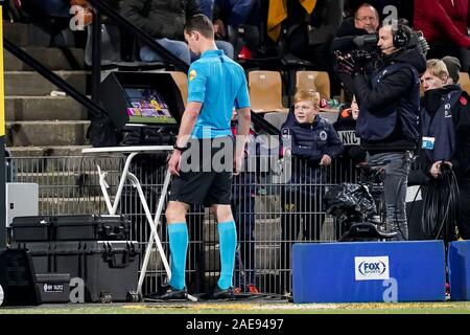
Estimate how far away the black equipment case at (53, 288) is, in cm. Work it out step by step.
Edges: (36, 288), (70, 288)
Actual size ≈ 27.6 cm
Size in pixels = 70 − 36 = 34 px
Focal length ≈ 1700 px
Distance = focal length × actual size / size in pixels = 1700 × 27.6 / 34 = 1380.0 cm
